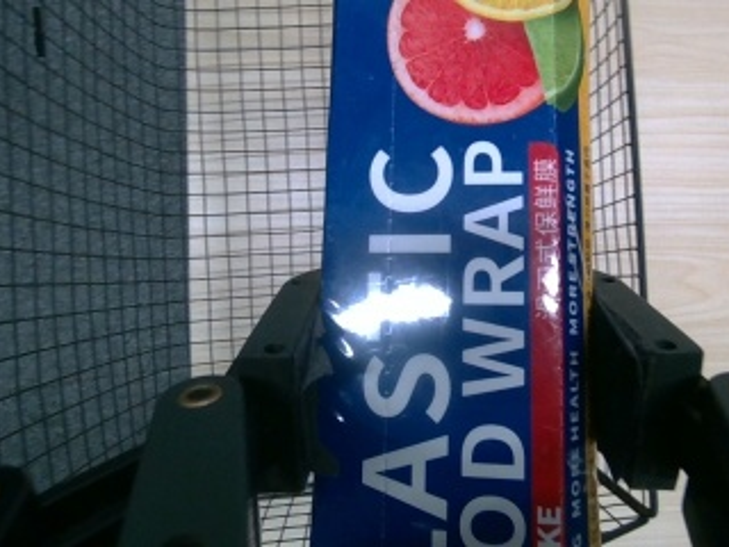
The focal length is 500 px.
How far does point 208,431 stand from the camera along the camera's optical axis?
2.46 inches

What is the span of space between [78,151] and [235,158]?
682mm

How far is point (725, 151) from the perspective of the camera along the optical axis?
34.4cm

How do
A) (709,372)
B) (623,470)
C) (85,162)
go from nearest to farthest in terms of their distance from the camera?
(623,470) → (709,372) → (85,162)

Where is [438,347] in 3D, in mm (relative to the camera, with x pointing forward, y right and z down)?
(82, 12, 12)

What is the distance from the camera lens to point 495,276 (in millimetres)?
81

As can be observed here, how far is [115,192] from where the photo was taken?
0.888 meters

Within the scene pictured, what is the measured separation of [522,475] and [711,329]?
0.352m

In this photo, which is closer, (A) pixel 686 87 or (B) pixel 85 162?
(A) pixel 686 87

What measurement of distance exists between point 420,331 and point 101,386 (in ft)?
3.146

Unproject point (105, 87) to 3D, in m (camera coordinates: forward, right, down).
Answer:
(0.889, -0.446, -0.322)

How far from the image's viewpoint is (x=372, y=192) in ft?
0.283

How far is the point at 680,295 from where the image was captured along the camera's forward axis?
13.53 inches

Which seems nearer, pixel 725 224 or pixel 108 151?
pixel 725 224

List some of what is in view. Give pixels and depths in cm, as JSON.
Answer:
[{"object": "plastic wrap box", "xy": [454, 283], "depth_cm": 8.2}]

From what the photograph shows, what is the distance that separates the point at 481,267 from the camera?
3.21 inches

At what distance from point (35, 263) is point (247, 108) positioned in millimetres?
733

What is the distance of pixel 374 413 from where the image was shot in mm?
82
